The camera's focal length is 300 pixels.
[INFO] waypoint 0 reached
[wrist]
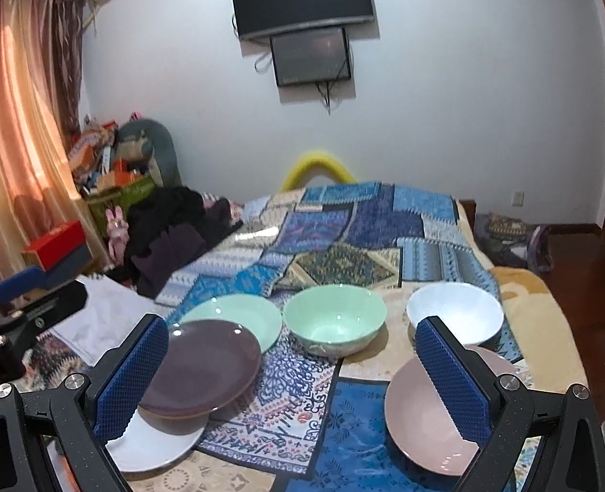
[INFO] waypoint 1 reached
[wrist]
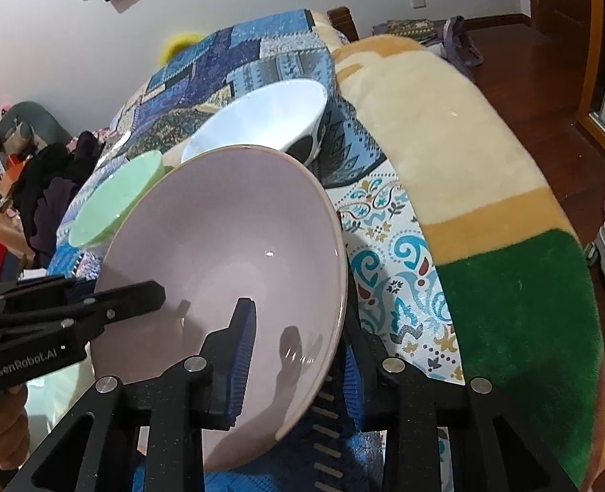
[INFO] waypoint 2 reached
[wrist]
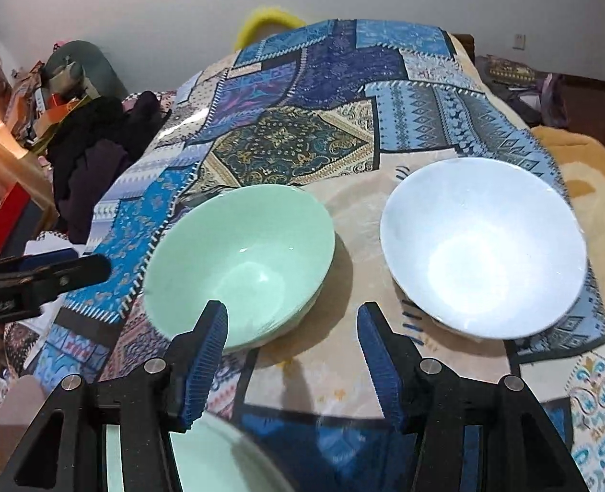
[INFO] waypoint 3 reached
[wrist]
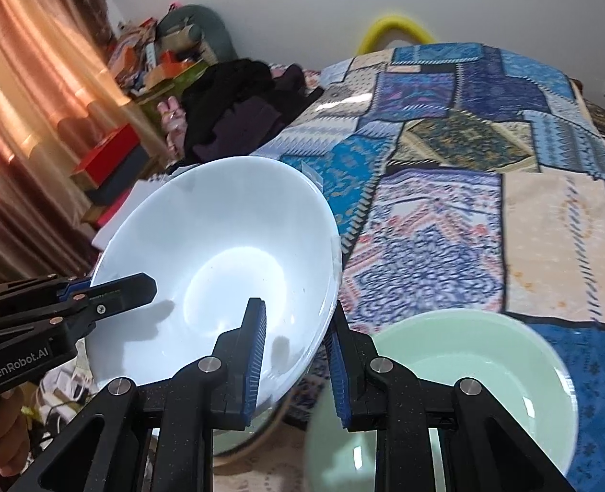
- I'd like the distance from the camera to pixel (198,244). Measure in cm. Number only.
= 18.0
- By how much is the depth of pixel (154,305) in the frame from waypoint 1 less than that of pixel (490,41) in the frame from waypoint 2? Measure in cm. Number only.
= 82.9
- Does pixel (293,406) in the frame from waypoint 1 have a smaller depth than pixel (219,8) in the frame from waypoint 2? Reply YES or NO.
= YES.
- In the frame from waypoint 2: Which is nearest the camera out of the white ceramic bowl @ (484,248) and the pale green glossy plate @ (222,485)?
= pale green glossy plate
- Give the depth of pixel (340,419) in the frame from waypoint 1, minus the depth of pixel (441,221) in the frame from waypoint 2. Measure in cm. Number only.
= -8.7
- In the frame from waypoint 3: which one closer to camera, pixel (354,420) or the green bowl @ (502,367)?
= pixel (354,420)
